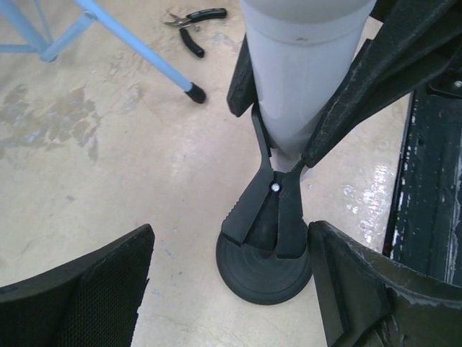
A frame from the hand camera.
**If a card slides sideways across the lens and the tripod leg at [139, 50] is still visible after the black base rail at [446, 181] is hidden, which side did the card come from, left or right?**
right

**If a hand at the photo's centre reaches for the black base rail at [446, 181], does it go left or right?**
right

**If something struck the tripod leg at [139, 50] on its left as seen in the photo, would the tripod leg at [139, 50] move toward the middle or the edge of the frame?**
the middle

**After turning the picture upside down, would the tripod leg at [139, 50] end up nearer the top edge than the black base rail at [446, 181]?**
no

